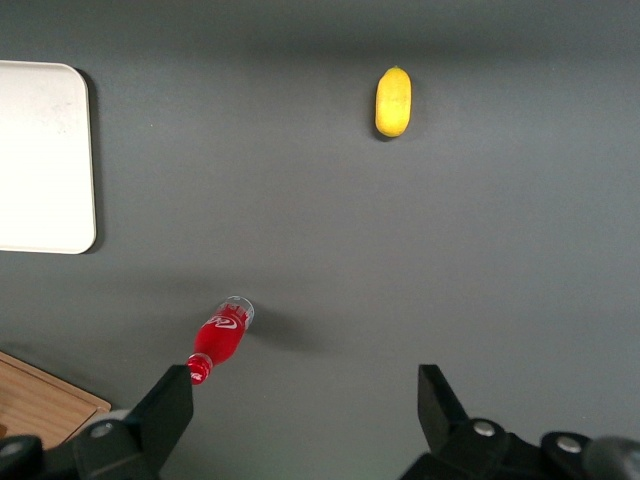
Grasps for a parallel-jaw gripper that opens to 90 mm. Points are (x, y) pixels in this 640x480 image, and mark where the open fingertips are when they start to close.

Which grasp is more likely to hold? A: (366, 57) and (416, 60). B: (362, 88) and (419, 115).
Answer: B

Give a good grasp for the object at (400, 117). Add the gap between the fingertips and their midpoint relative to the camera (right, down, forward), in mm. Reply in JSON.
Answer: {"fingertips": [[367, 103], [414, 103]], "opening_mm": 65, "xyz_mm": [91, -188, 526]}

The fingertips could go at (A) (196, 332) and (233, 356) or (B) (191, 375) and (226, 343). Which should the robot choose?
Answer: B

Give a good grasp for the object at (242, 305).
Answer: [[183, 336], [232, 369]]

